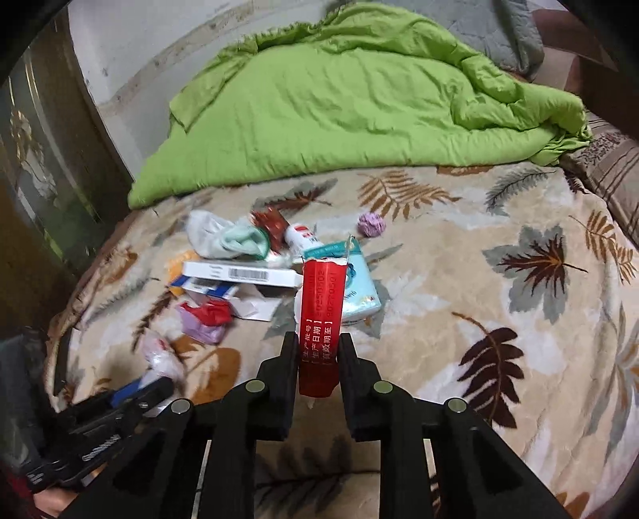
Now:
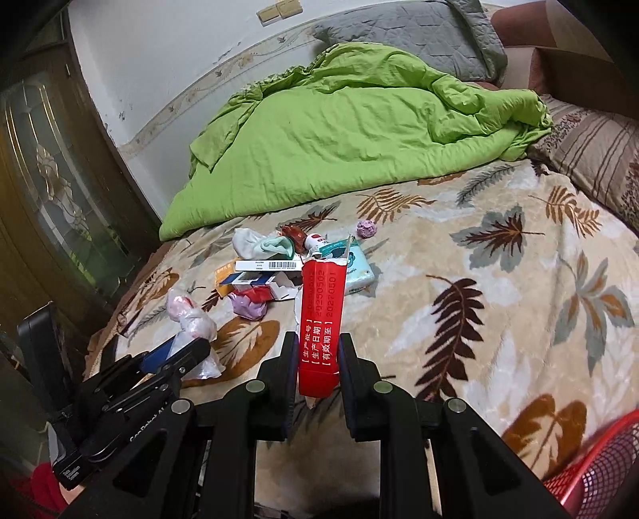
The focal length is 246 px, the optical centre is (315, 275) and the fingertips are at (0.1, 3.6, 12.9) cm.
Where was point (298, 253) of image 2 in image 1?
[275, 251]
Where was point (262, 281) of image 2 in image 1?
[220, 293]
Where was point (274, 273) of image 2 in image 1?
[235, 284]
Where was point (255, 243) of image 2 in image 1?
[214, 235]
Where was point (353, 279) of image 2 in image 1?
[351, 308]
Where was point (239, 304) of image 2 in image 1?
[186, 325]
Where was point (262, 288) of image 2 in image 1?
[218, 306]
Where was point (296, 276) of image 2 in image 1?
[267, 288]
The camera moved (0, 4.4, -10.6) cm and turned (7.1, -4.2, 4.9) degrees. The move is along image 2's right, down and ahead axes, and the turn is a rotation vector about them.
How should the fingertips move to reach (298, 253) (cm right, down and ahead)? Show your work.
Same point in image 1: (275, 251)
Lens distortion: small
Without the rotation = (275, 251) rotated by (-7.1, 4.2, -4.9) degrees = (293, 284)
Shift in y = 284 - 253 = 31 px
Pixels from centre = 284 - 275 = 9 px
Depth = (focal length * move down - pixels from centre * move ahead) / shift = (246 * 4.4 - 9 * (-10.6)) / 31 = (1082.4 - (-95.4)) / 31 = 1177.8 / 31 = 38.0 cm
Right of the camera = (x - centre x) * depth / focal length = (298 - 315) * 38.0 / 246 = -2.6 cm
Down from the camera = (y - centre y) * depth / focal length = (253 - 275) * 38.0 / 246 = -3.4 cm
Offset = (right, down, depth) - fingertips = (-2.6, -3.4, 38.0) - (0.1, 3.6, 12.9) = (-2.7, -7.0, 25.1) cm
If I closed now, would that point be between the fingertips? no
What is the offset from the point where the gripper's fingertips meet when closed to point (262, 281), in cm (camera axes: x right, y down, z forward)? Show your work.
Same point in image 1: (220, 293)
Lens distortion: small
Without the rotation = (220, 293) rotated by (-7.1, 4.2, -4.9) degrees = (242, 331)
Shift in y = 331 - 281 = 50 px
Pixels from centre = 331 - 275 = 56 px
Depth = (focal length * move down - pixels from centre * move ahead) / shift = (246 * 4.4 - 56 * (-10.6)) / 50 = (1082.4 - (-593.6)) / 50 = 1676 / 50 = 33.5 cm
Right of the camera = (x - centre x) * depth / focal length = (262 - 315) * 33.5 / 246 = -7.2 cm
Down from the camera = (y - centre y) * depth / focal length = (281 - 275) * 33.5 / 246 = 0.8 cm
Offset = (right, down, depth) - fingertips = (-7.2, 0.8, 33.5) - (0.1, 3.6, 12.9) = (-7.3, -2.8, 20.6) cm
If I closed now, would that point be between the fingertips? no
